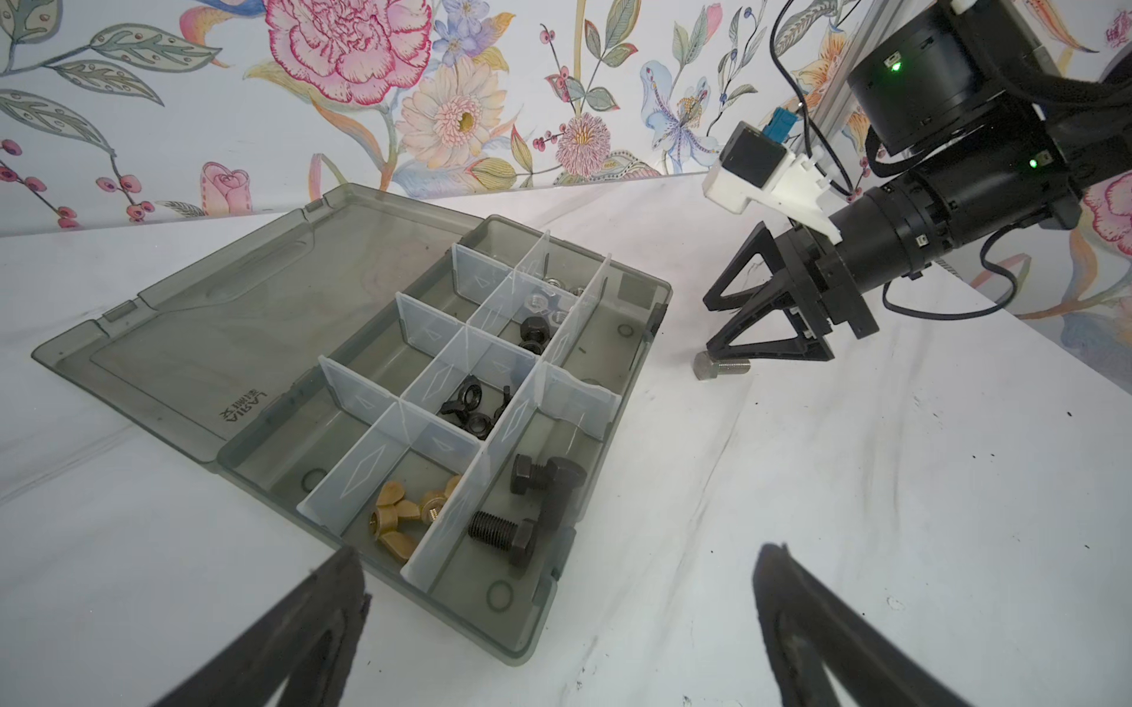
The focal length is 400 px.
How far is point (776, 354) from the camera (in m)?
0.291
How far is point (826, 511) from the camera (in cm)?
29.7
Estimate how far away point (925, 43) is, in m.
0.222
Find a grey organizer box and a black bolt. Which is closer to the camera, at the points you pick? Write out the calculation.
Grey organizer box: pixel (288, 359), depth ≈ 31.8 cm
Black bolt: pixel (509, 536), depth ≈ 24.0 cm
Depths: 24.0 < 31.8
Answer: black bolt
